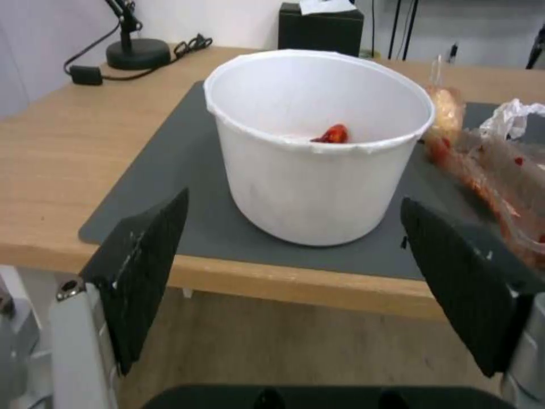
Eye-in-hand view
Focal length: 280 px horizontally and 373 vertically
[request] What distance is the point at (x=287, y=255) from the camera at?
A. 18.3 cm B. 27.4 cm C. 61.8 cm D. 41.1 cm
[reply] B.
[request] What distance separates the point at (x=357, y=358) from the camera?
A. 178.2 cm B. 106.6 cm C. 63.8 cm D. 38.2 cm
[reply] B.
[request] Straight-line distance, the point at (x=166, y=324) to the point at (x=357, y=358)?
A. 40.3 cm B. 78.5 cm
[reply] B.
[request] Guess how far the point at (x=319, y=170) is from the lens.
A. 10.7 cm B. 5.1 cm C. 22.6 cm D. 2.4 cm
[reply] C.
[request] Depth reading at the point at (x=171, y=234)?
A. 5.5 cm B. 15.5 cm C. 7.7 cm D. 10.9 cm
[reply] D.
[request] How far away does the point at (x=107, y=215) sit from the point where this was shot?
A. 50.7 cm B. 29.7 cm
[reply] B.
